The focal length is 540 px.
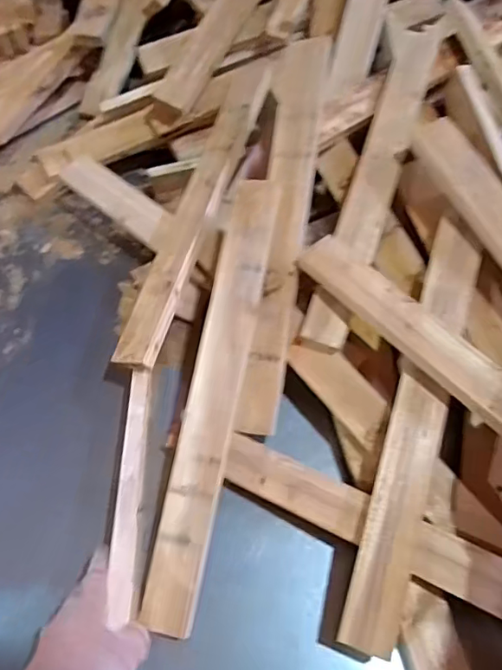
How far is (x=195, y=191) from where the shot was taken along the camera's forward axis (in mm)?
711

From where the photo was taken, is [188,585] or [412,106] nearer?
[188,585]

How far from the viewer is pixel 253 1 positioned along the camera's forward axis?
0.838m

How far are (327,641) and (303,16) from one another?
0.831 m

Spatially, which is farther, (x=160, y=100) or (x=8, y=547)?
(x=160, y=100)

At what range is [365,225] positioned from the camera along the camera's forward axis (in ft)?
2.128

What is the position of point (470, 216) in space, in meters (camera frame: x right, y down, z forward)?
(0.250, -0.134, 0.611)

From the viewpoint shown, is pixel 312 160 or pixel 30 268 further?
pixel 30 268

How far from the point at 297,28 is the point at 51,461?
0.706 meters

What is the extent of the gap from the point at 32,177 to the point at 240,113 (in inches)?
13.78

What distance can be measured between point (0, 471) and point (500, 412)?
54.1 centimetres

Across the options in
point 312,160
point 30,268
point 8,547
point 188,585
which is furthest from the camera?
point 30,268

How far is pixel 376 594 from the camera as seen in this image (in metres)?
0.499

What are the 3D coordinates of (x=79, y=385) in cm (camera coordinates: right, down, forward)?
(-21.5, 6.3, 67.2)

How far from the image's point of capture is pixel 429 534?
51.8 cm

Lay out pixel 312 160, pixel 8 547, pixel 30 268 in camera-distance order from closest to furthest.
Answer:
pixel 8 547
pixel 312 160
pixel 30 268

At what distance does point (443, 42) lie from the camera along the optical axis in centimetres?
80.5

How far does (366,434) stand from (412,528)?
0.109 m

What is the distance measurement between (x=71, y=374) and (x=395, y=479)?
16.12 inches

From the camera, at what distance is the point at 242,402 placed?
609mm

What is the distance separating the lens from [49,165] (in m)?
0.829

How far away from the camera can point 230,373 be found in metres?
0.579

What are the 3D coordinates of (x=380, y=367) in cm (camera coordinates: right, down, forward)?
(16.1, 4.0, 66.6)
